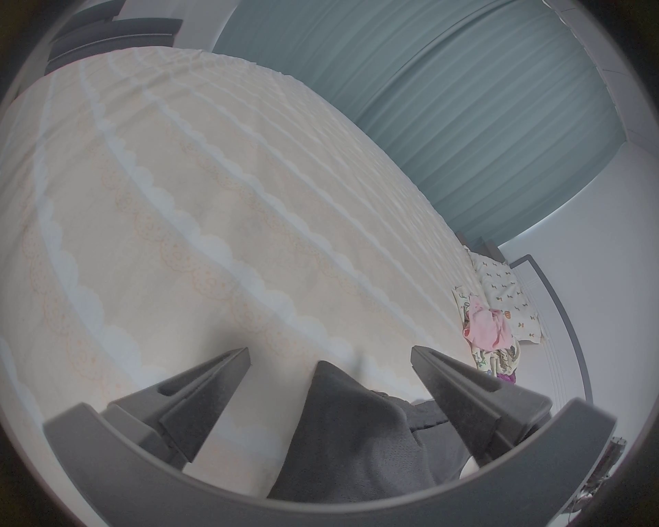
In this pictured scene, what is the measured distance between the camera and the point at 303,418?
0.273 ft

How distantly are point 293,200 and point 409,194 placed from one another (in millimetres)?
623

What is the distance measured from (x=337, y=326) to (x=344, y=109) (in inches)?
59.34

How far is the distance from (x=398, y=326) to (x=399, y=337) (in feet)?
0.038

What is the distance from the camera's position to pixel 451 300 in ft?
1.157

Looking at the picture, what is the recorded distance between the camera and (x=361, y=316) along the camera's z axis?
157mm

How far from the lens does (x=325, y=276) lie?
154 millimetres

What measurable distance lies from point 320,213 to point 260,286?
11.3 cm

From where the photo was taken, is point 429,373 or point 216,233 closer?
point 429,373

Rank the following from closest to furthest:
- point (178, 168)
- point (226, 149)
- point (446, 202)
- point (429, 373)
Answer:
point (429, 373), point (178, 168), point (226, 149), point (446, 202)

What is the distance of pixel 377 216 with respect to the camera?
29.1cm

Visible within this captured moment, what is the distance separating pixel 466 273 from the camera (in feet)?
2.178

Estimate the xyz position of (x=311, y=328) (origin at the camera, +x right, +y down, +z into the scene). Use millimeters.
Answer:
(-12, 46, 122)

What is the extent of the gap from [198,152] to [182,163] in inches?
0.99

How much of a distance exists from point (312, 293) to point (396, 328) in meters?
0.107

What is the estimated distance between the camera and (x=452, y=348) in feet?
0.821

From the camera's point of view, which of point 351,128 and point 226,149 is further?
point 351,128

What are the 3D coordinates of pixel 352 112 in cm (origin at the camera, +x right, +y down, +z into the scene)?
(17.7, -110.8, 105.4)

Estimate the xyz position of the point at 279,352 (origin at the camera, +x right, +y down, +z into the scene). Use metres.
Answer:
(-0.030, 0.055, 0.101)

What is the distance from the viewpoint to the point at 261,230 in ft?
0.440

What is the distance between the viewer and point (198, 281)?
9.0 centimetres

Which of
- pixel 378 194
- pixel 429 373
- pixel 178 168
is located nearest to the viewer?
pixel 429 373
